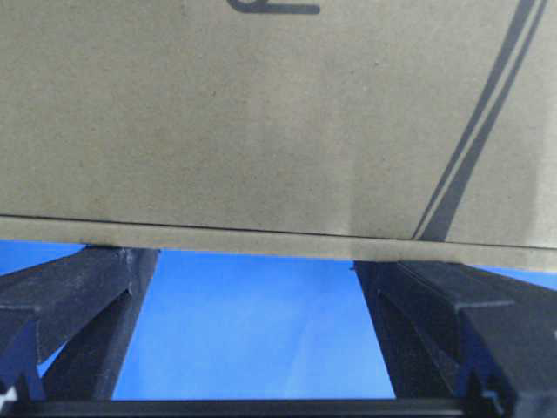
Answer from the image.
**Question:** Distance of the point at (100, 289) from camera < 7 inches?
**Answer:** yes

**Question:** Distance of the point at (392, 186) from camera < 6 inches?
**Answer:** yes

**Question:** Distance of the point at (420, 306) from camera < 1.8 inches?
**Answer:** no

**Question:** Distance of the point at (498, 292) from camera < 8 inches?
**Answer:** yes

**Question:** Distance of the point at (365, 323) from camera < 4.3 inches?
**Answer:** no

